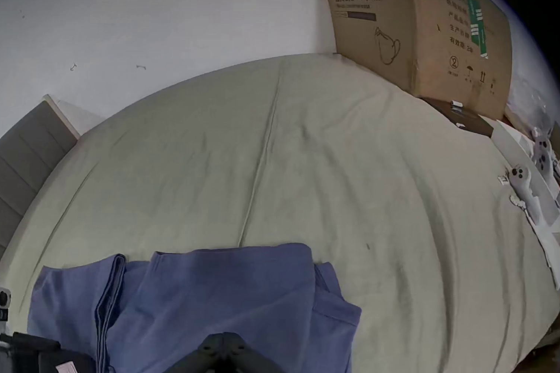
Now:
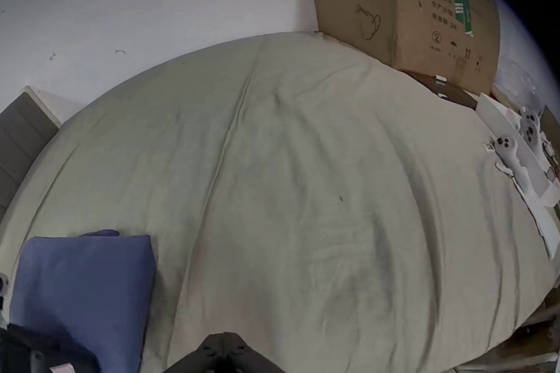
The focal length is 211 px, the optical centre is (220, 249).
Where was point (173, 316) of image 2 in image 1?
hidden
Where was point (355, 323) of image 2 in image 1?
[374, 368]
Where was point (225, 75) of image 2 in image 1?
[250, 101]
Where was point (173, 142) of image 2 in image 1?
[200, 173]
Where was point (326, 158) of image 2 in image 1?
[355, 202]
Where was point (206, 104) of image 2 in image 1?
[232, 133]
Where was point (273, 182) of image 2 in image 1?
[303, 226]
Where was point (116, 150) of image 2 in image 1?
[139, 173]
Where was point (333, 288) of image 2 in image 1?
[357, 337]
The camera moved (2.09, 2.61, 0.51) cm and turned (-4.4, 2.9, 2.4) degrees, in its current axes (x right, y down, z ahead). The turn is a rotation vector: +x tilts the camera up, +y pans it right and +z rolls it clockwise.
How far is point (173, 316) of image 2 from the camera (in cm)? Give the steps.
In image 1: hidden, so can't triangulate
Depth ≈ 17.5 cm
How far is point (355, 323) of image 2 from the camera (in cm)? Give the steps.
In image 1: (374, 368)
Lens distortion: too large to triangulate
Depth ≈ 13.0 cm
